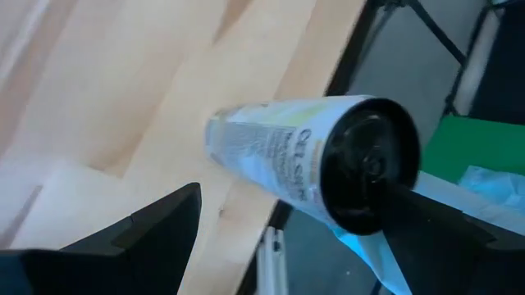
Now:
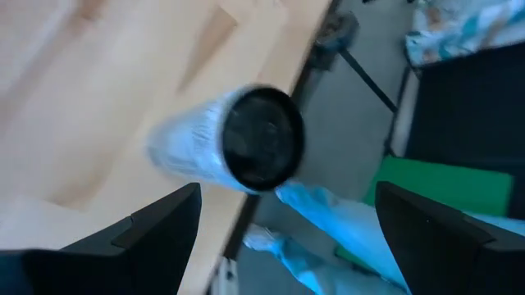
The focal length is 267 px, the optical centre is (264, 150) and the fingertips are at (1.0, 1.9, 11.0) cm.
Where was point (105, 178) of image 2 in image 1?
[137, 144]
